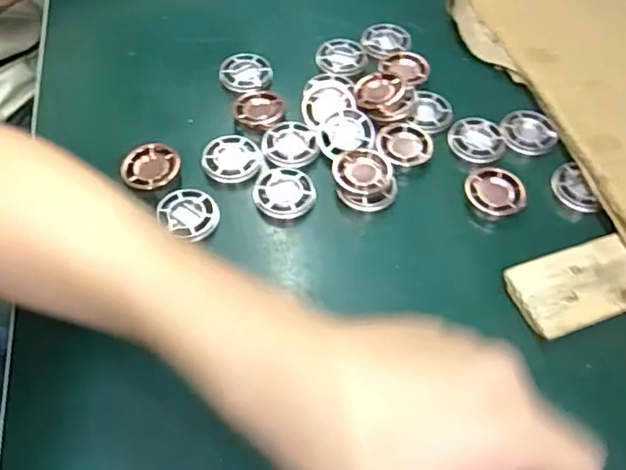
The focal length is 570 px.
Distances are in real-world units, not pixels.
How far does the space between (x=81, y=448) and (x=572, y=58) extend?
0.443 metres

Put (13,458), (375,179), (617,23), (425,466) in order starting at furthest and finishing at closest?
(617,23)
(375,179)
(13,458)
(425,466)

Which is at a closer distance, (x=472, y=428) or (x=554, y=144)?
(x=472, y=428)

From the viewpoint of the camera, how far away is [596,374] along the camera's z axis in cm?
33.1

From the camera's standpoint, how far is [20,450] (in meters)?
0.293

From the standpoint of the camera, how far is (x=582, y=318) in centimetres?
33.2

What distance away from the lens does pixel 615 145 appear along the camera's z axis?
1.299 feet

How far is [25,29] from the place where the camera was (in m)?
0.638

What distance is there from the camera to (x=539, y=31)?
47.9 cm

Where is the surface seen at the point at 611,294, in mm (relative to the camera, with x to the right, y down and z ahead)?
(178, 35, 341)

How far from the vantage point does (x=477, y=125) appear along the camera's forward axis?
421mm

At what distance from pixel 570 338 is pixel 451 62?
0.255 metres

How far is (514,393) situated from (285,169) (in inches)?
9.43

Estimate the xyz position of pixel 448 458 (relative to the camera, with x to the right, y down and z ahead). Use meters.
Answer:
(0.044, 0.072, 0.184)

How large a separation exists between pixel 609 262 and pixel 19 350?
0.343m

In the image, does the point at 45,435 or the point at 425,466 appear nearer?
the point at 425,466

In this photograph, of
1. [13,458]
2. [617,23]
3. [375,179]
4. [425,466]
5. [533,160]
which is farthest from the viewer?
[617,23]

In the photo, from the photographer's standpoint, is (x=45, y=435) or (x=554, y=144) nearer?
(x=45, y=435)

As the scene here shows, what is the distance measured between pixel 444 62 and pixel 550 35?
8.7 cm

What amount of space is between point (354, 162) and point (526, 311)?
5.76 inches

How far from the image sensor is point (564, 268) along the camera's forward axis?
1.147ft

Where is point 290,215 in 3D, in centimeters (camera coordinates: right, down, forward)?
(-1.5, -1.3, 37.6)

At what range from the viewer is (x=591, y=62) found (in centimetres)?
45.2
